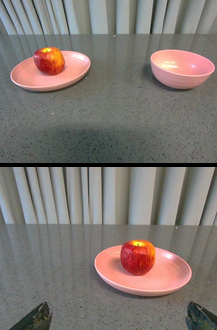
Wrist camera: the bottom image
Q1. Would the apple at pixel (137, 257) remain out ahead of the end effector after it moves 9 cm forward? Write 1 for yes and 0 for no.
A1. 1

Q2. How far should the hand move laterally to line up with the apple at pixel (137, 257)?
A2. 6.2 cm to the right

